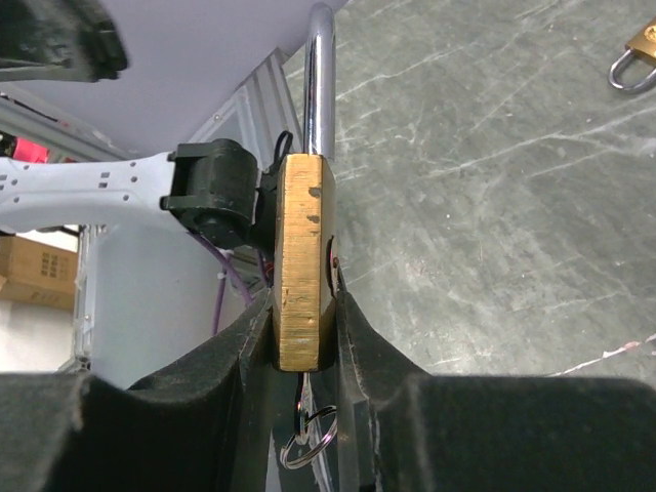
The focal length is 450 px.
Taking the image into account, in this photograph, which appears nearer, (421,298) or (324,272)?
(324,272)

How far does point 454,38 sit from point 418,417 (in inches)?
18.63

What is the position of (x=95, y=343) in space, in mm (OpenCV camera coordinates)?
(-388, 164, 736)

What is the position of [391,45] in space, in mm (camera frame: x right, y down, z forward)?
(70, -224, 495)

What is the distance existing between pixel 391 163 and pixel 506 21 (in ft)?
0.541

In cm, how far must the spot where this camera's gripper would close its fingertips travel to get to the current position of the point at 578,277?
23.8

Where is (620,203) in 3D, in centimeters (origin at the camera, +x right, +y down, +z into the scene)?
(19.9, -2.9, 30.2)

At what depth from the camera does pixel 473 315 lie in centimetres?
34.5

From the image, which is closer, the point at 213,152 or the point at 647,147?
the point at 647,147

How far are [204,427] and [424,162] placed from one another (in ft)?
1.267

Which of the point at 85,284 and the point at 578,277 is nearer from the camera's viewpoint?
the point at 578,277

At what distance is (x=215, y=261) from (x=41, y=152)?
92.0 cm

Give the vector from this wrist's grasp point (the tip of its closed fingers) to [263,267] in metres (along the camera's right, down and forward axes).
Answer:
(-0.067, 0.006, 0.364)

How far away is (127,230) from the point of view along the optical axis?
0.791 m

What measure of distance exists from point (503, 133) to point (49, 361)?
2702 millimetres

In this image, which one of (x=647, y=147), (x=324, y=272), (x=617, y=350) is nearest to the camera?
(x=324, y=272)

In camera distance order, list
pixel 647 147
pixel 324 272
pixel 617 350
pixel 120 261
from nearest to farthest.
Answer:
pixel 324 272
pixel 617 350
pixel 647 147
pixel 120 261

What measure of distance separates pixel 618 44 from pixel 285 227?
35.1 cm

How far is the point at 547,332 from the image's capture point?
1.008ft

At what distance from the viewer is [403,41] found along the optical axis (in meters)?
0.484

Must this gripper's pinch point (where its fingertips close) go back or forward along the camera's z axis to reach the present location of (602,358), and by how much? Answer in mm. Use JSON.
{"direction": "forward", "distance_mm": 133}

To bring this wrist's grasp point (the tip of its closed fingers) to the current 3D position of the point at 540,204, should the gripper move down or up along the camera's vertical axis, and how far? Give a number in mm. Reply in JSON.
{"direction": "up", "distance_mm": 49}

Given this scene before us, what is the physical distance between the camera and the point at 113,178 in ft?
1.326

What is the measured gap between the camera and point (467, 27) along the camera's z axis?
433mm

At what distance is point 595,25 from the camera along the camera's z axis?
1.151 ft

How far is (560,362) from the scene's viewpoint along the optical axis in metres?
0.297

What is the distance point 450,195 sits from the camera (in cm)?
38.9
